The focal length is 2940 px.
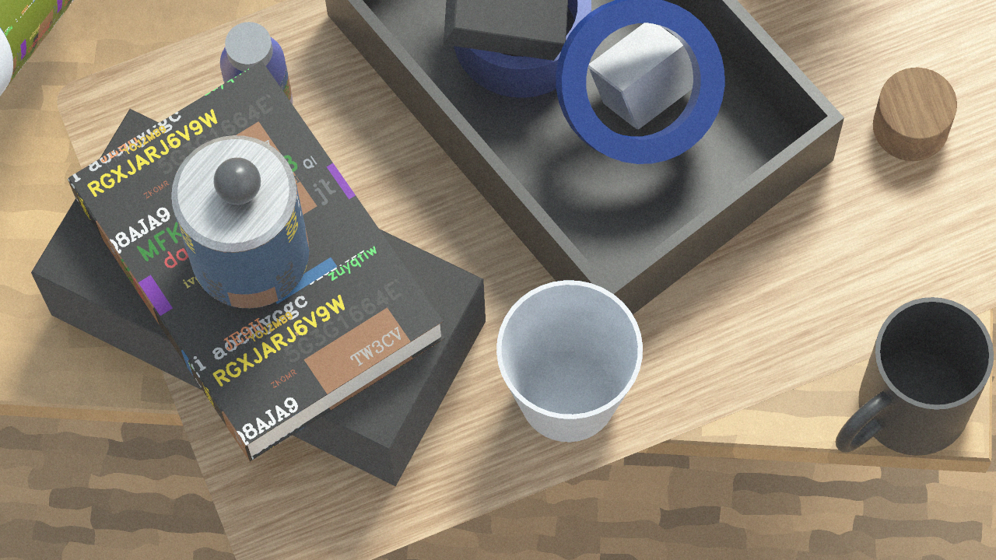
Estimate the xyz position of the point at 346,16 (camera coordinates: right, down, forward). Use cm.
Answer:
(-10.2, -17.7, 198.0)

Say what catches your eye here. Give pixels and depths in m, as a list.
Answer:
- block [643, 74]: 1.948 m
- book [288, 338]: 1.820 m

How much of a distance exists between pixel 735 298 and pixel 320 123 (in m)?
0.31

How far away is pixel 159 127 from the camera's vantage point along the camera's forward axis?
1869mm

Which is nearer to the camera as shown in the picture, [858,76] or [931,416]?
[931,416]

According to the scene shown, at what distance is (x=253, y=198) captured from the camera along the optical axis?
5.688ft

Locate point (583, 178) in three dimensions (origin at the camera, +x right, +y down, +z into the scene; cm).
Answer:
(5.7, -6.8, 197.9)

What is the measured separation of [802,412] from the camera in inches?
75.81

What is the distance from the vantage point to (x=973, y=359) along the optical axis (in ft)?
6.17

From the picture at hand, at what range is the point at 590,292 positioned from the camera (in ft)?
6.09

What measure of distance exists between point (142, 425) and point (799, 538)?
1.899 feet

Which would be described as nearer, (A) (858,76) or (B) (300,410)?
(B) (300,410)

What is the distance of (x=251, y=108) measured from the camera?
1.87 m

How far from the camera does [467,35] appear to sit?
6.303 feet

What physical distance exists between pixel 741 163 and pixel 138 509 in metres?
0.79

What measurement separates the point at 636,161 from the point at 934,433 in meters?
0.26

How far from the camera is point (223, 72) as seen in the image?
6.348 feet
